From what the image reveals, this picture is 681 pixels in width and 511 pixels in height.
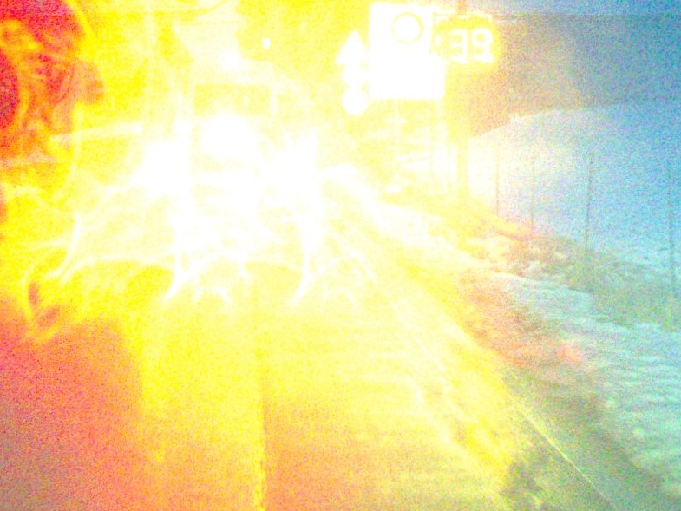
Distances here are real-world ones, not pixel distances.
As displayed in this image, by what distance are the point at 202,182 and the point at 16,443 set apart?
55.0 feet

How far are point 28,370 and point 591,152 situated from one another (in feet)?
113

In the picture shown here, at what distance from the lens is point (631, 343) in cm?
1804

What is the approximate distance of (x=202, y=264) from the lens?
97.1 feet

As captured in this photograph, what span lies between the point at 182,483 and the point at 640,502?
1.74 meters

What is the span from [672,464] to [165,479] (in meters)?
2.22

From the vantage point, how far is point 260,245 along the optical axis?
29.7m

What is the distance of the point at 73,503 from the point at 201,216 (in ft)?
62.0

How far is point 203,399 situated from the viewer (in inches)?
590

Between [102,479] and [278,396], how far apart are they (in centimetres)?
406

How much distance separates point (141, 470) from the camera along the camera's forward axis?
38.8 feet

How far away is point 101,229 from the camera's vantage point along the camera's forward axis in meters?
29.5

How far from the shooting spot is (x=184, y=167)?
29.6 m

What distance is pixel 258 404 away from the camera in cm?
1499

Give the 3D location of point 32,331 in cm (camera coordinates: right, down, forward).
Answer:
(-204, 50, 1969)

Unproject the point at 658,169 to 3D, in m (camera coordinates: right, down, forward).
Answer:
(5.35, -1.43, 50.04)

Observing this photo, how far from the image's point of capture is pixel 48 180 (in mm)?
29552

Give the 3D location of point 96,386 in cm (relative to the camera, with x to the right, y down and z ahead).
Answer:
(-128, 68, 1562)
